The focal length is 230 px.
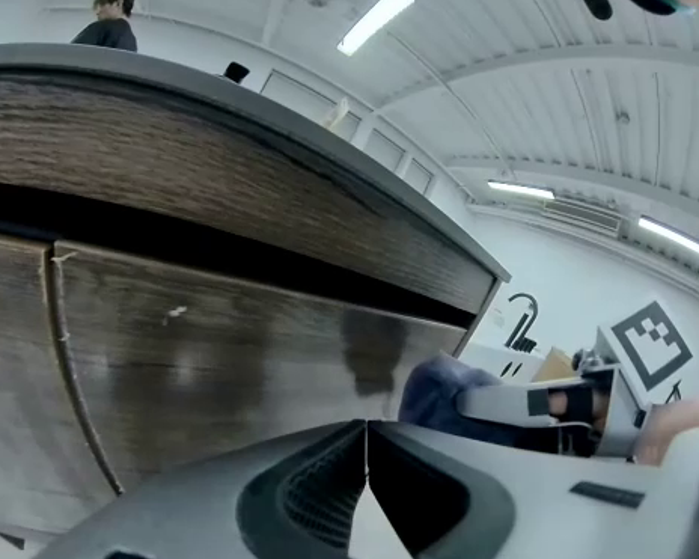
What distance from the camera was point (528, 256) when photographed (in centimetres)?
374.9

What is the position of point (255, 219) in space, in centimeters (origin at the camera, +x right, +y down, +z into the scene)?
(-4.7, -3.1, 11.1)

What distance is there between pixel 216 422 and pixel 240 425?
21mm

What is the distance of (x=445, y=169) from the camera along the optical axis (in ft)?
13.928

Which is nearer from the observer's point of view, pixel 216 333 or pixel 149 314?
pixel 149 314

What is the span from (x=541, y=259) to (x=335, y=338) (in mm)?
4929

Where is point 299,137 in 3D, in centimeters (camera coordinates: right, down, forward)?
(-2.5, -7.0, 10.5)

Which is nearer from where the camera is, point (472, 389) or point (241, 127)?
point (241, 127)

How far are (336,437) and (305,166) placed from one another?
5.06 inches

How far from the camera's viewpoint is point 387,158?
3.950 meters

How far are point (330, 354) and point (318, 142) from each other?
145 mm

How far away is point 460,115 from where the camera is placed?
270.4 cm

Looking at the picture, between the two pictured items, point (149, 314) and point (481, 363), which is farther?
point (481, 363)

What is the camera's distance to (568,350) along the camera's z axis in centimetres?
276.1

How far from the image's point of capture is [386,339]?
19.9 cm

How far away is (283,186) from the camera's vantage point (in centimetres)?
11.2

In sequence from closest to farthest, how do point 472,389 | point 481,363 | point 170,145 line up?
point 170,145
point 472,389
point 481,363

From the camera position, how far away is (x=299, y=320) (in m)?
0.149

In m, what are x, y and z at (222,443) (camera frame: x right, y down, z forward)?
(-0.113, 0.139, 0.153)

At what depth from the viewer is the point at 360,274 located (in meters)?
0.159

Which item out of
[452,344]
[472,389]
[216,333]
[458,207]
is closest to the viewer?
[216,333]

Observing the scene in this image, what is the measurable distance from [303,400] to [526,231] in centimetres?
524.6

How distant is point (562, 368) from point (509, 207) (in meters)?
3.280
